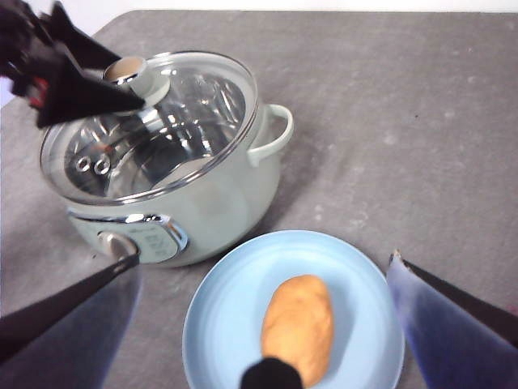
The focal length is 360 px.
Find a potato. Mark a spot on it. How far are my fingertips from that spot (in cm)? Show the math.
Where the fingertips would meet: pixel (265, 263), depth: about 13.4 cm
Potato: pixel (298, 325), depth: about 29.6 cm
Ahead = object depth - fingertip depth = 29.6 - 13.4 = 16.2 cm
Right of the fingertips: about 2.7 cm
Down from the fingertips: about 8.1 cm
Total distance = sqrt(ahead^2 + right^2 + down^2) = sqrt(16.2^2 + 2.7^2 + 8.1^2) = 18.3 cm
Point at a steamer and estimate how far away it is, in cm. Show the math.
Pixel: (235, 195)
Edges: (86, 241), (253, 74)
Size in the image = sqrt((253 - 86)^2 + (241 - 74)^2) = 236 px
Physical size: about 24.6 cm
Distance from the camera = focal length * physical size / size in the image = 360 * 24.6 / 236 = 37.5 cm
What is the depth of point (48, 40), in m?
0.32
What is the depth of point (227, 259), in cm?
39.0
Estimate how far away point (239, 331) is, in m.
0.36
